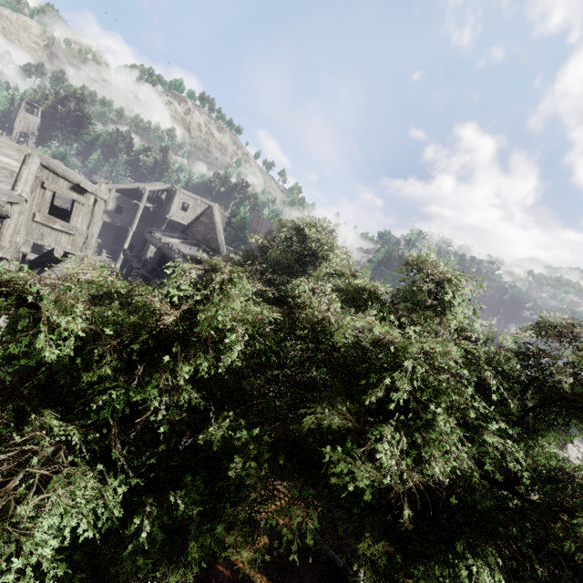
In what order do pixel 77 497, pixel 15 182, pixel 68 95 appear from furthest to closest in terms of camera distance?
pixel 68 95 > pixel 15 182 > pixel 77 497

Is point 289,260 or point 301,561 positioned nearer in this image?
point 301,561

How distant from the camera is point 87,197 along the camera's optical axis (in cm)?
1163

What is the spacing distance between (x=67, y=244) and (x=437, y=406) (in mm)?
13955

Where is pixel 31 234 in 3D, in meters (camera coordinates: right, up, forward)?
(-9.83, 2.15, 11.02)

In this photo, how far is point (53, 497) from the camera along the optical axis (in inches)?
114

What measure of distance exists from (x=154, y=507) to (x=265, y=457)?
4.62 ft

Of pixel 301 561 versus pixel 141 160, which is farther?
pixel 141 160

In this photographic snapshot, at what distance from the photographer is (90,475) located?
10.5 ft

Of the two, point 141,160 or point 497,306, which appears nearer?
point 141,160

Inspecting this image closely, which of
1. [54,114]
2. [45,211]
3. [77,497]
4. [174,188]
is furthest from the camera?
[54,114]

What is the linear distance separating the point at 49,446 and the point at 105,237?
118 ft

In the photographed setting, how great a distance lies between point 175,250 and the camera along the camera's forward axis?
18328 mm

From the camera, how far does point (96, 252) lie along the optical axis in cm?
3244

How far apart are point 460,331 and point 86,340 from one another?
23.4ft

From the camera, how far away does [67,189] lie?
36.8ft

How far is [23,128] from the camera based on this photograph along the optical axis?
59.4 metres

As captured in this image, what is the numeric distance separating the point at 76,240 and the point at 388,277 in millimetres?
38097

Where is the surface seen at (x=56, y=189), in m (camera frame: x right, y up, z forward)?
(-8.84, 3.81, 10.94)

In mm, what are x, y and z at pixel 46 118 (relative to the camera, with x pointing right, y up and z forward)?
(-58479, 41120, 69438)

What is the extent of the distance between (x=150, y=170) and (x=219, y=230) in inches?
2242

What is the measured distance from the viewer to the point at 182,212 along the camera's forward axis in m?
30.3

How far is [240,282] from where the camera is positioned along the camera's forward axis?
5.85 m
